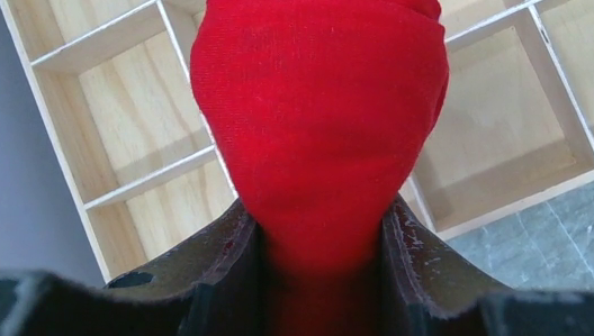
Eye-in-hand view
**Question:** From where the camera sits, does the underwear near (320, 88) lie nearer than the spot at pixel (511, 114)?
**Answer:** yes

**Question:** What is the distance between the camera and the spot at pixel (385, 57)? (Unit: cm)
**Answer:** approx. 10.0 cm

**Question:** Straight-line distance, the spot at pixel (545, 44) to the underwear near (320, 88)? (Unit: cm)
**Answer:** approx. 24.0 cm

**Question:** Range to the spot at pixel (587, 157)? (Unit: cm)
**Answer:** approx. 28.8 cm

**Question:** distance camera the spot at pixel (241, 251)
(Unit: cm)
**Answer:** approx. 9.2 cm

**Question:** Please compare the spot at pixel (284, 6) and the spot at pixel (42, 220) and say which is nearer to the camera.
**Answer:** the spot at pixel (284, 6)

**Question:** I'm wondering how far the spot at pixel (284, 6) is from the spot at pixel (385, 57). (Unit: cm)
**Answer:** approx. 2.4 cm

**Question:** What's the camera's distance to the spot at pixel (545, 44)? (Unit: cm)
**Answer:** approx. 28.0 cm

